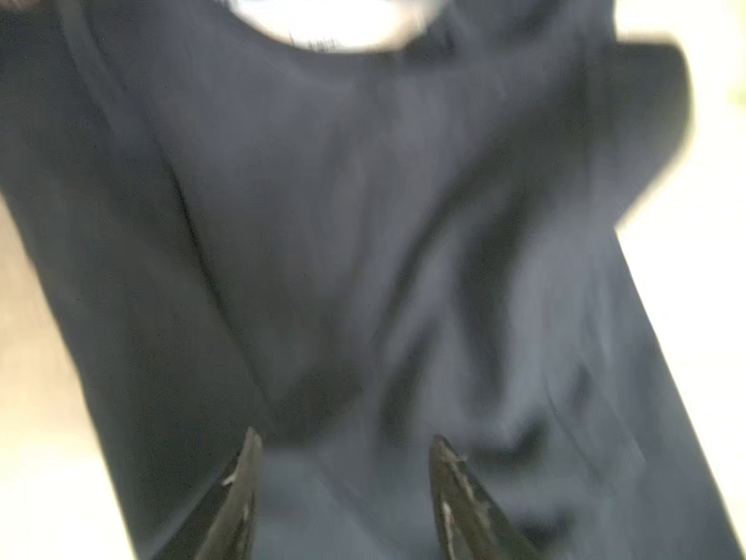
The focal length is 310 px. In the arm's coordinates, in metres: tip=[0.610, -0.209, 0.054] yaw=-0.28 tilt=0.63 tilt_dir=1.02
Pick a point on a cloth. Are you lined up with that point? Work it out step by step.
Cloth: pixel (321, 241)
Where the gripper would land if lowered straight down: (331, 421)
Offset right in the picture ≈ -0.005 m
Offset up in the picture ≈ 0.066 m
Picture right, in the arm's axes = (cos(yaw), sin(yaw)) = (cos(-0.28), sin(-0.28)) = (0.961, -0.276)
Picture up, in the arm's axes = (-sin(yaw), cos(yaw)) = (0.276, 0.961)
Move = offset right × picture right + offset up × picture up = -0.005 × (0.961, -0.276) + 0.066 × (0.276, 0.961) = (0.013, 0.065) m
New position = tip + move = (0.610, -0.209) + (0.013, 0.065) = (0.623, -0.144) m
Length of the move = √(0.013² + 0.065²) = 0.066 m
Lined up (within 0.02 m)? 0.066 ≥ 0.02, so no
